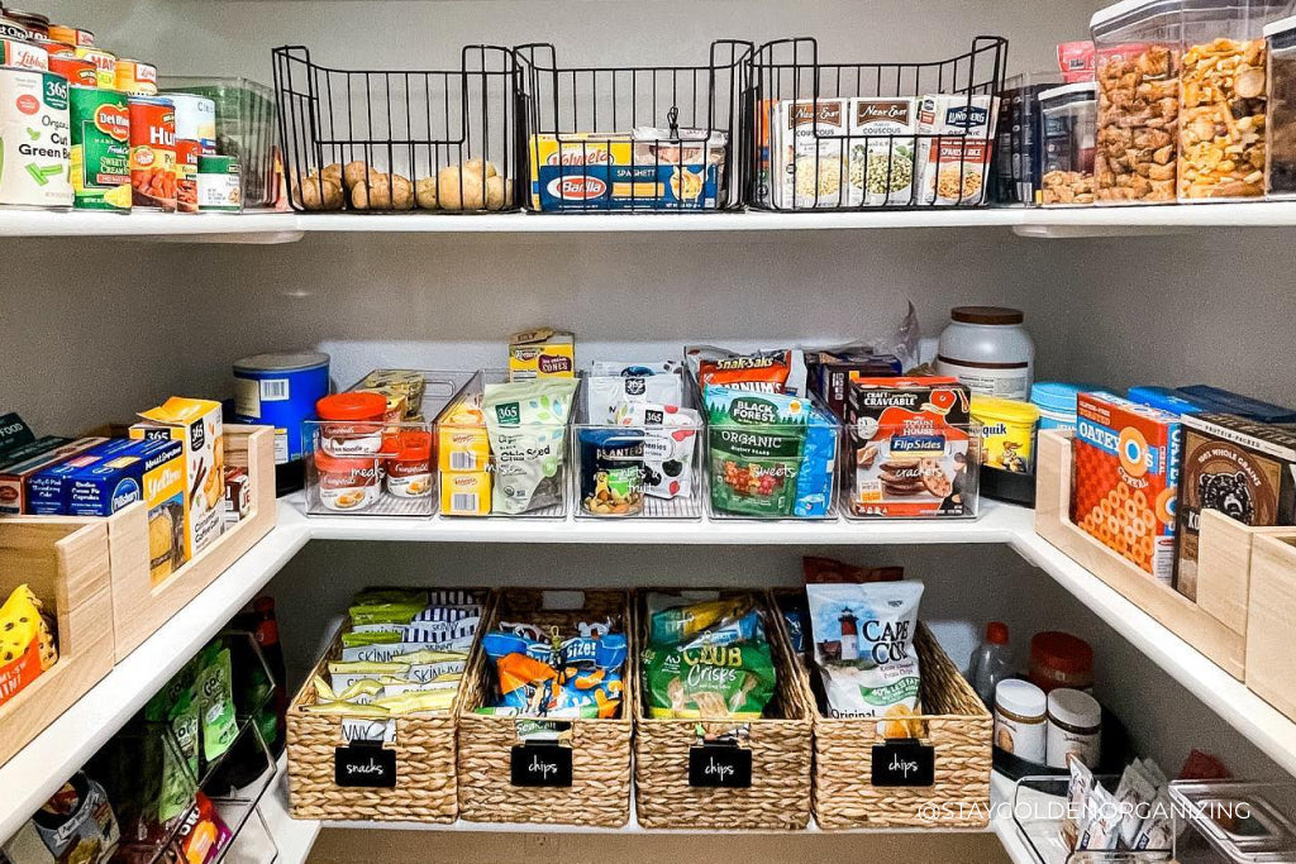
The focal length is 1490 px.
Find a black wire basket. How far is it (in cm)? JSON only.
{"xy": [872, 129], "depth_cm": 214.6}
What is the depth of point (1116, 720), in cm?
240.3
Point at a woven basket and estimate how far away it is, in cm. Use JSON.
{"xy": [584, 735], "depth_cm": 217.3}
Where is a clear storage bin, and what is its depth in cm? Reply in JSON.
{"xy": [496, 469], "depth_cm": 220.8}
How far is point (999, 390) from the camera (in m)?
2.329
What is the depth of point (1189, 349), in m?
2.193
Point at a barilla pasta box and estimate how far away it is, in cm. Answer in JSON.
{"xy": [624, 171], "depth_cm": 217.8}
